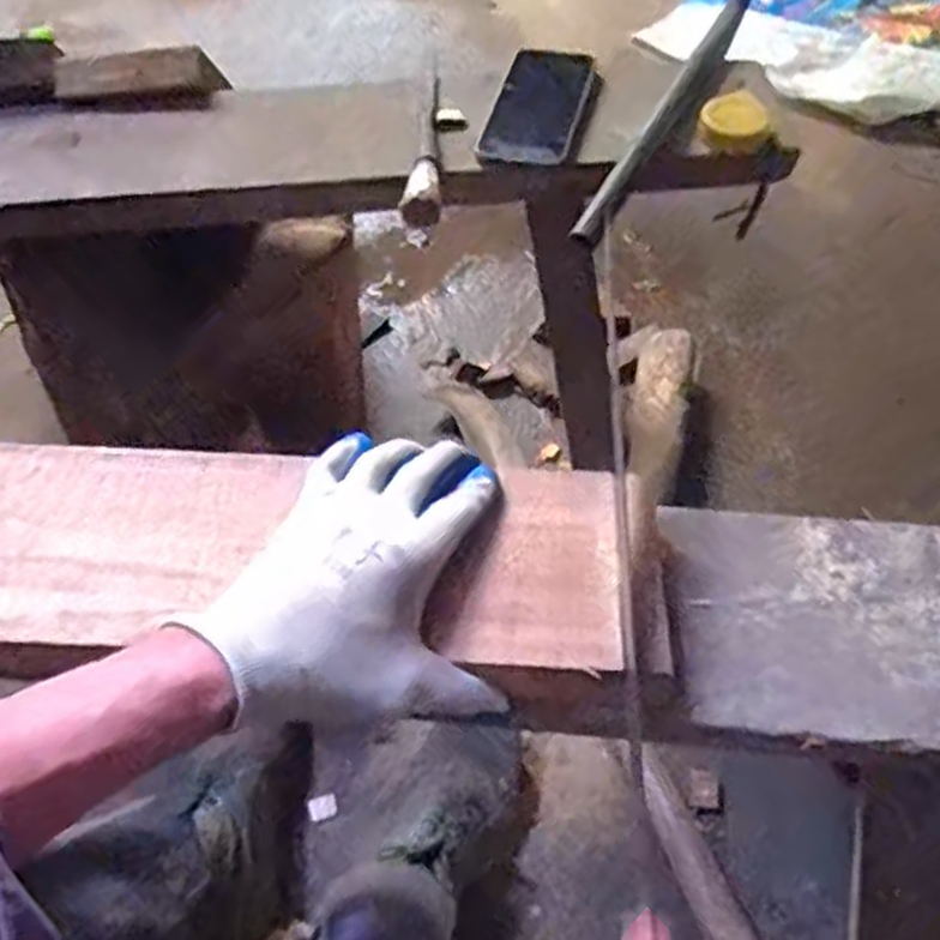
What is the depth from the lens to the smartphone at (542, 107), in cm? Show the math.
Edge pixels: (561, 51), (516, 165)
Real size across the view ≈ 10.5 cm
Size in the image = sqrt((561 - 516)^2 + (165 - 51)^2) = 123 px
Focal length ≈ 920 px
Distance from the camera = focal length * real size / size in the image = 920 * 10.5 / 123 = 78.5 cm
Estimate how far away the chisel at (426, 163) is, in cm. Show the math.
Edge pixels: (428, 54), (428, 228)
Real size across the view ≈ 14.3 cm
Size in the image = 228 - 54 = 174 px
Distance from the camera = focal length * real size / size in the image = 920 * 14.3 / 174 = 75.6 cm
